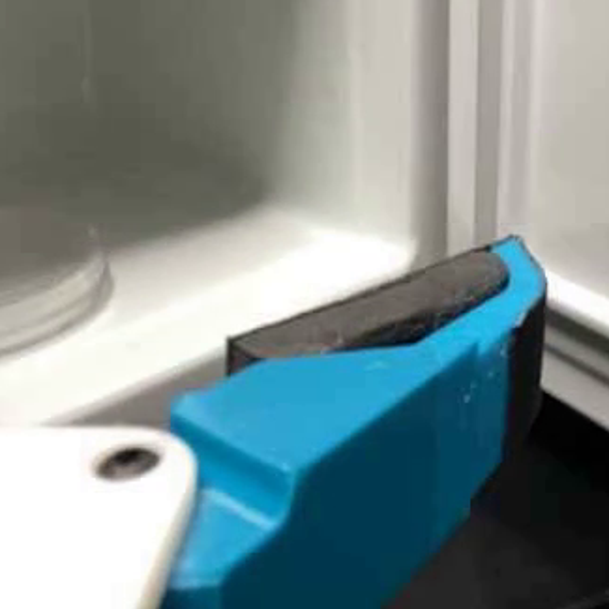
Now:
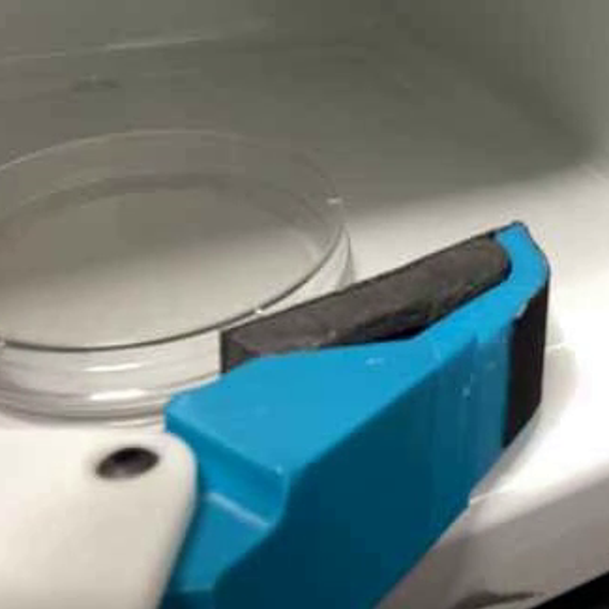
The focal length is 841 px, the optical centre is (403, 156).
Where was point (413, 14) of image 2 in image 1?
[127, 129]
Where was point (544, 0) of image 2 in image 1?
[218, 103]
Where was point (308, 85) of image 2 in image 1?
[51, 187]
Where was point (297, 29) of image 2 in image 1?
[33, 151]
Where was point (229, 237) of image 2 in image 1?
[19, 273]
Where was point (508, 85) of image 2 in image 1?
[205, 164]
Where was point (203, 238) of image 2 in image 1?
[0, 277]
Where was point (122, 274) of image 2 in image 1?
out of view
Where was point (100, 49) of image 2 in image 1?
out of view
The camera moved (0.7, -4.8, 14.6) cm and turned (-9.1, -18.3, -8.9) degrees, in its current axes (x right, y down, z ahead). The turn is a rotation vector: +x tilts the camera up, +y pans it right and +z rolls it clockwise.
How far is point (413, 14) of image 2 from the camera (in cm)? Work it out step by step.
In image 1: (127, 129)
Lens distortion: small
Without the rotation = (127, 129) rotated by (9.1, 18.3, 8.9) degrees = (419, -23)
Shift in y = -23 - 14 = -37 px
Pixels from centre = -23 - 156 = -179 px
Depth = (focal length × move down - pixels from centre × move ahead) / shift = (841 × (-4.8) - (-179) × 14.6) / (-37) = (-4036.8 - (-2613.4)) / (-37) = -1423.4 / (-37) = 38.5 cm
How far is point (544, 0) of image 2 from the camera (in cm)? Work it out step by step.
In image 1: (218, 103)
Lens distortion: small
Without the rotation = (218, 103) rotated by (9.1, 18.3, 8.9) degrees = (509, -40)
Shift in y = -40 - 0 = -40 px
Pixels from centre = -40 - 156 = -196 px
Depth = (focal length × move down - pixels from centre × move ahead) / shift = (841 × (-4.8) - (-196) × 14.6) / (-40) = (-4036.8 - (-2861.6)) / (-40) = -1175.2 / (-40) = 29.4 cm
